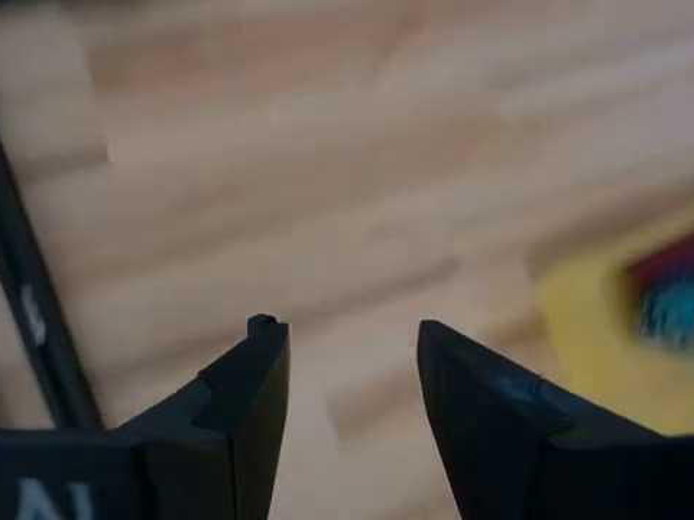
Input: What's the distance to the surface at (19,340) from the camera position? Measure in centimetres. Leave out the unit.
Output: 26.2
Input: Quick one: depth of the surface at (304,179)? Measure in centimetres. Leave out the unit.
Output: 32.1
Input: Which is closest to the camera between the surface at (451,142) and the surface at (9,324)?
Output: surface at (9,324)
